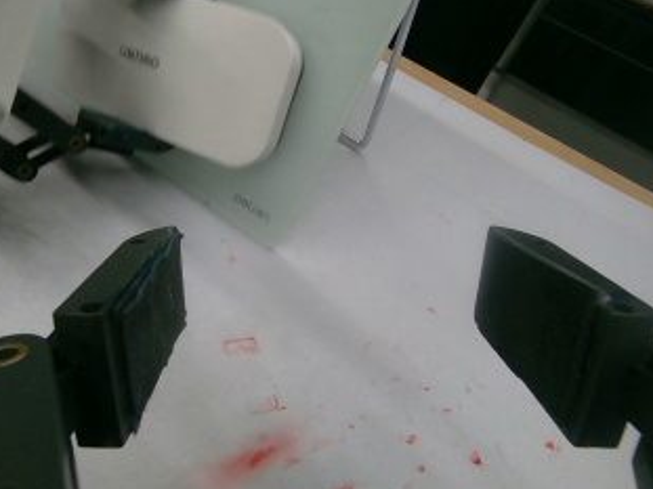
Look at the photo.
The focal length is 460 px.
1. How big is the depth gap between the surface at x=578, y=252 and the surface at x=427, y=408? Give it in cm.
12.5
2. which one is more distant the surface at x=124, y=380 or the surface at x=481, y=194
surface at x=481, y=194
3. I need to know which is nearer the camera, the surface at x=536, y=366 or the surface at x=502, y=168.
surface at x=536, y=366
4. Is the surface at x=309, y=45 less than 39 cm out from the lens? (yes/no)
Yes
